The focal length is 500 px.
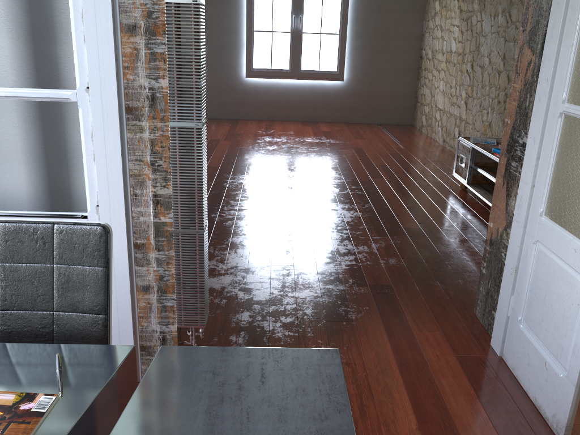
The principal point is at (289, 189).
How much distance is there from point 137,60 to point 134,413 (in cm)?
113

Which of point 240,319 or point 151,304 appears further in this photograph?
point 240,319

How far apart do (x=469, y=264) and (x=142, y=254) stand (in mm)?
2228

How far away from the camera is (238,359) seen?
1182mm

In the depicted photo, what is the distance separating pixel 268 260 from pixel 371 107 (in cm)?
562

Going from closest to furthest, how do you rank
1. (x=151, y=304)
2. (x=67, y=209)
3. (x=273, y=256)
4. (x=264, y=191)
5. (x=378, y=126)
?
(x=151, y=304) → (x=67, y=209) → (x=273, y=256) → (x=264, y=191) → (x=378, y=126)

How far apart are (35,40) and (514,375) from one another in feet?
8.05

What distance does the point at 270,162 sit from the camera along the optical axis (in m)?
5.65

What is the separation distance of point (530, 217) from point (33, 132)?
2.12 meters

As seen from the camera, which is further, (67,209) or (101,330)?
(67,209)

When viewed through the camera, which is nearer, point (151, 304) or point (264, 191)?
point (151, 304)

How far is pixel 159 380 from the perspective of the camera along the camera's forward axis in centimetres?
110

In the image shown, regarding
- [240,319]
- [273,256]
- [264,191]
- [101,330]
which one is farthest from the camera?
[264,191]

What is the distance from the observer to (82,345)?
1.21 metres

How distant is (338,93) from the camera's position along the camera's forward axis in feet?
27.0

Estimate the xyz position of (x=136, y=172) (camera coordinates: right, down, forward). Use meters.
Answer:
(-0.55, -0.06, 1.80)

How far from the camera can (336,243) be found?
3.53m

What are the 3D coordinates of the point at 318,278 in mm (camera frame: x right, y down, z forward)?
(171, 536, 3005)

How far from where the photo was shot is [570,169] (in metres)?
1.85

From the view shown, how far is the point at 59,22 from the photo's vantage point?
1.98 m

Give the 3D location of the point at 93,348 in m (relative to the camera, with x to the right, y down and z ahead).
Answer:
(-0.47, 0.38, 1.20)

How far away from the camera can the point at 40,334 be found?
129 cm

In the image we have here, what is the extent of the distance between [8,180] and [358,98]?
6.70m
